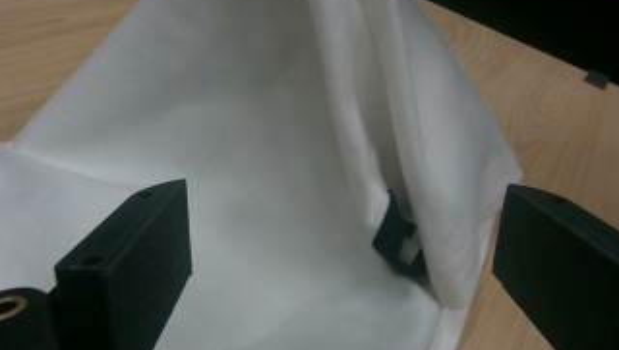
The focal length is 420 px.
Find the depth of the surface at (64, 204).

16 centimetres.

Would you say the surface at (486, 29) or the surface at (99, 142) is farther from the camera?

The surface at (486, 29).

Compute the depth of the surface at (225, 298) in camera coordinates.

15 centimetres.

